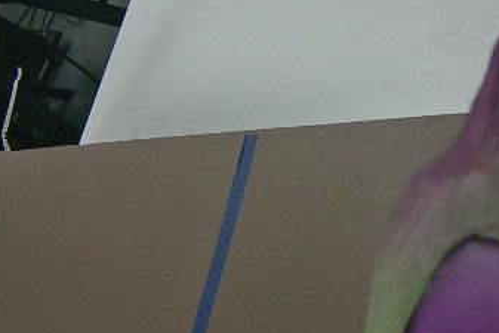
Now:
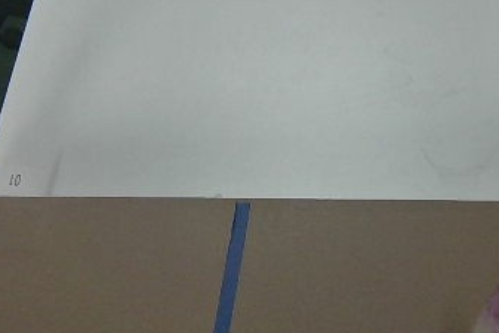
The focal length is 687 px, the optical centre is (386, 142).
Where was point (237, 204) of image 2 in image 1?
[246, 136]
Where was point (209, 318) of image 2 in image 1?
[209, 249]
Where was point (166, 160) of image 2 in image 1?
[225, 126]
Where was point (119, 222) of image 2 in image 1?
[146, 160]
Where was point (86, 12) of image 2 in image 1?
out of view
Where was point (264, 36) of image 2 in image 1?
[324, 0]
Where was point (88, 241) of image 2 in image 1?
[119, 181]
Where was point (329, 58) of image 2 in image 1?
[382, 14]
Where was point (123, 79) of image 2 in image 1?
[198, 53]
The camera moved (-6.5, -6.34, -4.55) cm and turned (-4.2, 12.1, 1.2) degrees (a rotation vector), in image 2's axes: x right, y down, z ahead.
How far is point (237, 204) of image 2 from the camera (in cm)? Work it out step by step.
In image 1: (246, 136)
Lens distortion: small
Without the rotation = (246, 136) rotated by (4.2, -12.1, -1.2) degrees = (84, 88)
Shift in x = 84 - 237 = -153 px
Pixels from centre = 84 - 386 = -302 px
Depth = (focal length * move right - pixels from centre * move ahead) / shift = (687 * (-6.5) - (-302) * (-4.55)) / (-153) = (-4465.5 - 1374.1) / (-153) = -5839.6 / (-153) = 38.2 cm
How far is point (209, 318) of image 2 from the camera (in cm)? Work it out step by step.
In image 1: (209, 249)
Lens distortion: small
Without the rotation = (209, 249) rotated by (4.2, -12.1, -1.2) degrees = (47, 210)
Shift in x = 47 - 209 = -162 px
Pixels from centre = 47 - 386 = -339 px
Depth = (focal length * move right - pixels from centre * move ahead) / shift = (687 * (-6.5) - (-339) * (-4.55)) / (-162) = (-4465.5 - 1542.45) / (-162) = -6007.95 / (-162) = 37.1 cm
